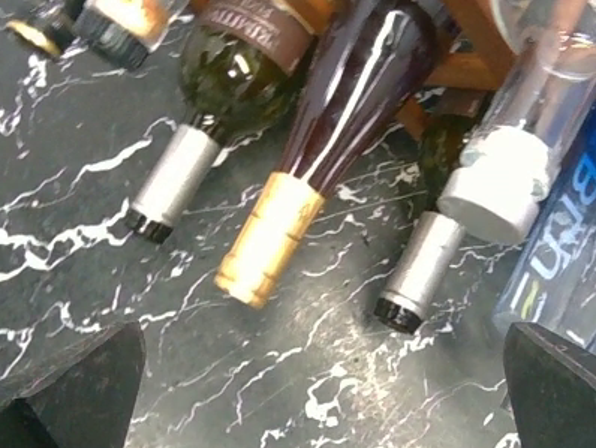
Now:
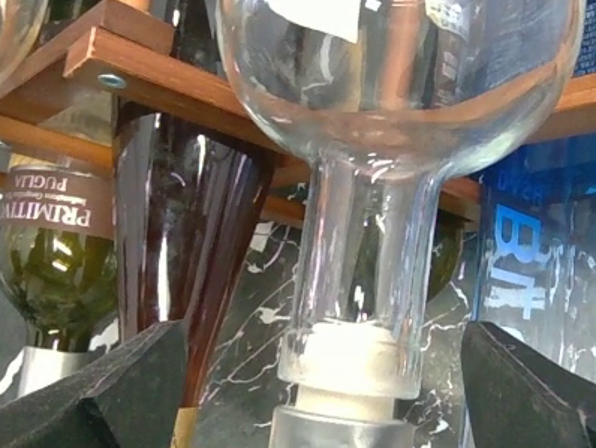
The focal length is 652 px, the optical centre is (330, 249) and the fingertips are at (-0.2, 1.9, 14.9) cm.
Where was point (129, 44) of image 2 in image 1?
out of view
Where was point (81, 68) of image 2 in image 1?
out of view
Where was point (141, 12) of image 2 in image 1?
out of view
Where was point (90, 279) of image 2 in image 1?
[249, 94]
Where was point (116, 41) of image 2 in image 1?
out of view
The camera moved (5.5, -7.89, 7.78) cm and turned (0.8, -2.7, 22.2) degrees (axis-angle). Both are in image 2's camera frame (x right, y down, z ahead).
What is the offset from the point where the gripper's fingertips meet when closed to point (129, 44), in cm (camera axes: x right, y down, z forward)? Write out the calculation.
In image 1: out of view, so can't triangulate
Depth by eye ≈ 16.9 cm
Right of the camera = (x − centre x) × depth ÷ focal length = (129 − 330) × 16.9 ÷ 652 = -5.2 cm
Down from the camera = (y − centre y) × depth ÷ focal length = (44 − 249) × 16.9 ÷ 652 = -5.3 cm
Offset = (right, down, depth) − fingertips = (-5.2, -5.3, 16.9) − (-0.2, 1.9, 14.9) = (-5.0, -7.2, 2.0) cm
Would closing now pinch that exact spot? no
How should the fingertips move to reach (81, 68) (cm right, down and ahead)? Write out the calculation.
In image 1: out of view, so can't triangulate
Depth by eye ≈ 16.9 cm
Right of the camera = (x − centre x) × depth ÷ focal length = (81 − 330) × 16.9 ÷ 652 = -6.5 cm
Down from the camera = (y − centre y) × depth ÷ focal length = (68 − 249) × 16.9 ÷ 652 = -4.7 cm
Offset = (right, down, depth) − fingertips = (-6.5, -4.7, 16.9) − (-0.2, 1.9, 14.9) = (-6.3, -6.6, 2.0) cm
Would closing now pinch that exact spot? no
